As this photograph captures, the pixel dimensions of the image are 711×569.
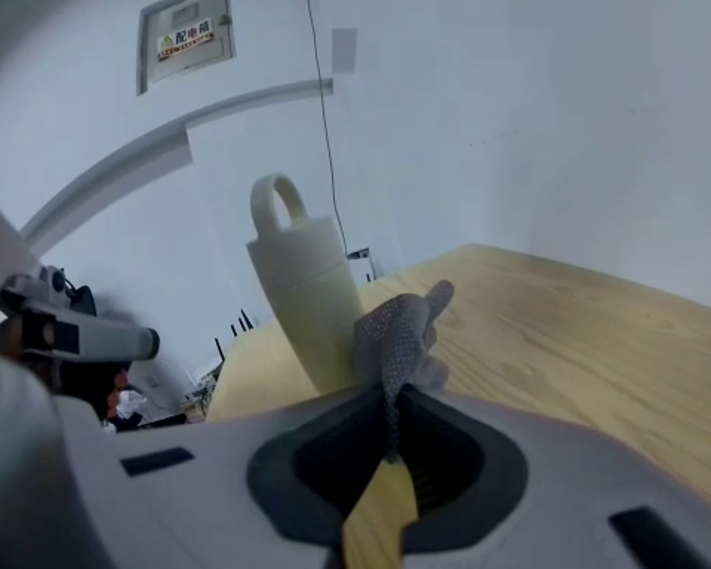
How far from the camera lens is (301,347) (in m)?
0.15

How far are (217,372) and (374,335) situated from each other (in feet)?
3.63

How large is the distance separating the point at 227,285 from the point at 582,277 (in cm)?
125.3

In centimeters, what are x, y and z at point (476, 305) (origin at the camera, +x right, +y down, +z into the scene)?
(17.1, 3.2, 28.8)

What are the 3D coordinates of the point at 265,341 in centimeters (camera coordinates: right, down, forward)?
(-16.1, 10.2, 39.0)

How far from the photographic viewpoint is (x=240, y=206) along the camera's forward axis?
90.5 centimetres

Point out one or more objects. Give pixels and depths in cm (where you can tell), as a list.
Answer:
- container [302, 291]: 12.8 cm
- grey mesh cloth [399, 334]

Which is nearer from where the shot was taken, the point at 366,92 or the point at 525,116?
the point at 525,116

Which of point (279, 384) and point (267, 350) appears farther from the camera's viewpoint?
point (267, 350)

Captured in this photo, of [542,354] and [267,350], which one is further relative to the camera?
[267,350]

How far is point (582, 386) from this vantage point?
0.410 ft

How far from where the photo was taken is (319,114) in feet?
2.77

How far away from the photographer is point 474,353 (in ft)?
0.70

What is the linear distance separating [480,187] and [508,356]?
1.312ft

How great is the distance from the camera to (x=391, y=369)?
10.0cm

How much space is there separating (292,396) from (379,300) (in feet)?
0.72

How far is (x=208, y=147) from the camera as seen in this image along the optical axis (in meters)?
0.79

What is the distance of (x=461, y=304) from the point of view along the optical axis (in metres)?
0.30
